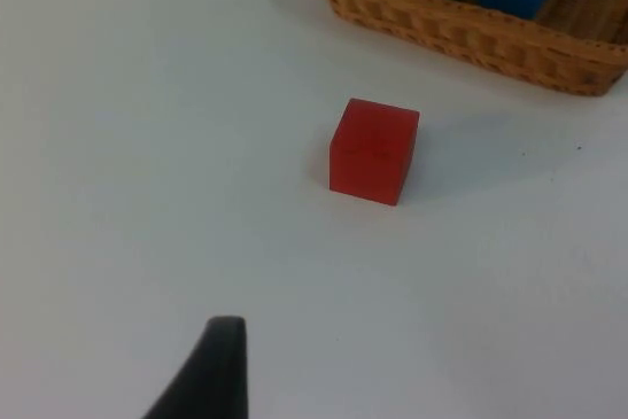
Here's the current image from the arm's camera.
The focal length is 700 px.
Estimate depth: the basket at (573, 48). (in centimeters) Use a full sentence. Looking through the camera, the basket at (573, 48) is about 49.4 cm away.
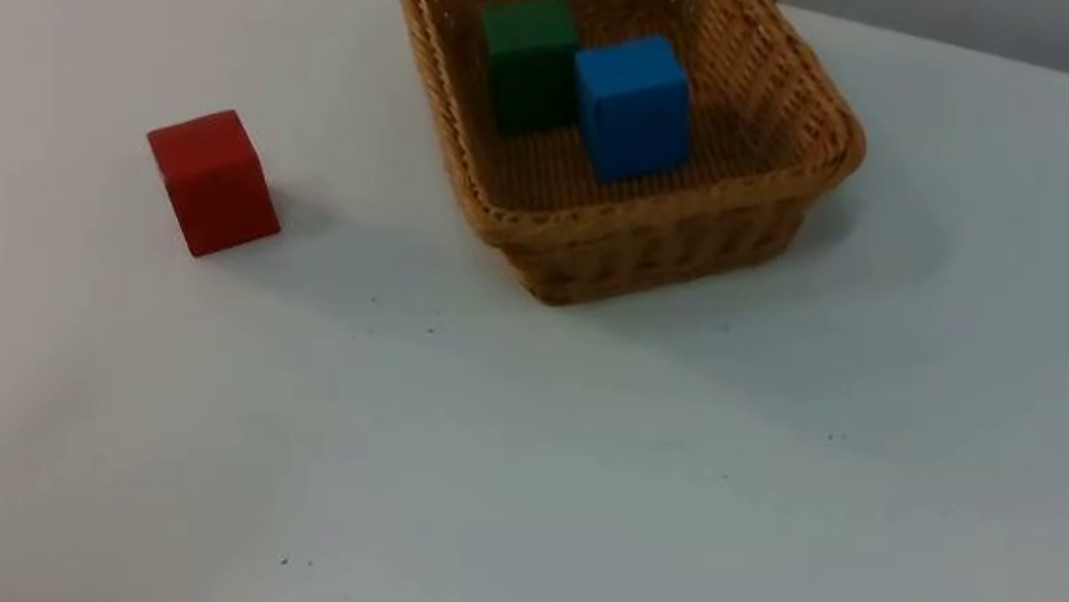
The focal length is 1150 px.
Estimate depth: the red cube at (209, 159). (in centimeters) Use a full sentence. Looking through the camera, the red cube at (209, 159) is about 58.8 cm away.
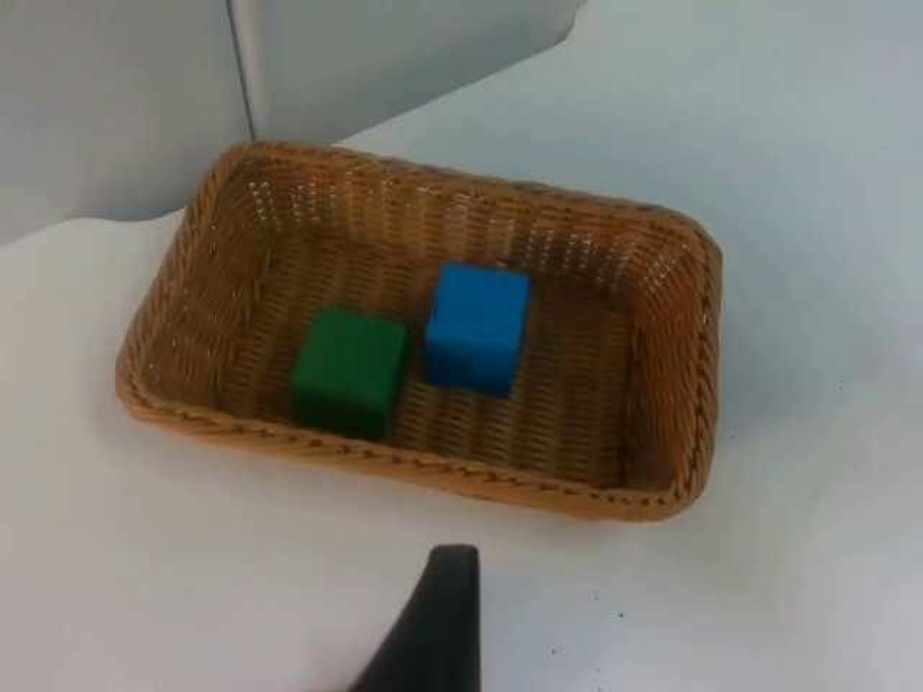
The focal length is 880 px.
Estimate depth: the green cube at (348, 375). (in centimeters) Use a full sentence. Looking through the camera, the green cube at (348, 375) is about 44.4 cm away.
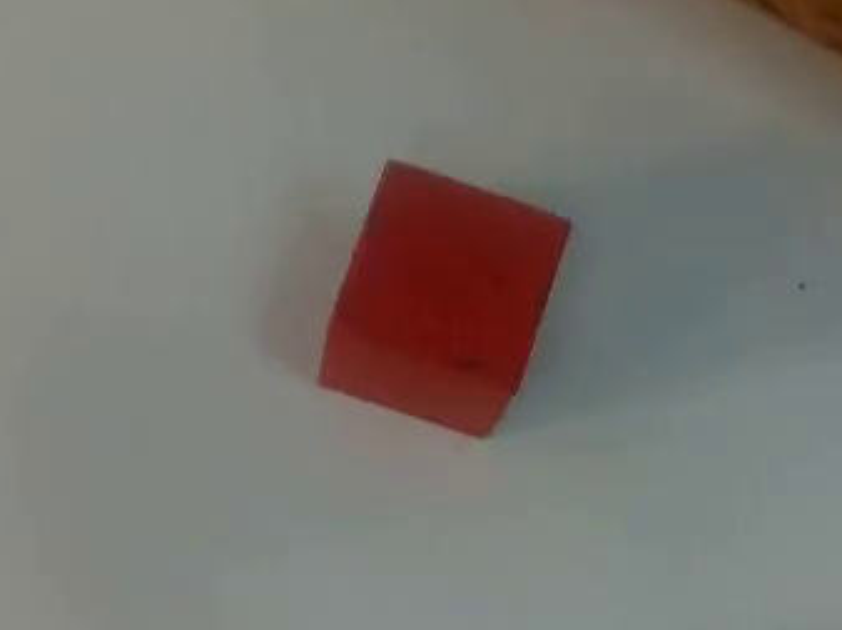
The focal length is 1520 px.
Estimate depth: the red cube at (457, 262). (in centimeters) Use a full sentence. Looking through the camera, the red cube at (457, 262) is about 37.8 cm away.
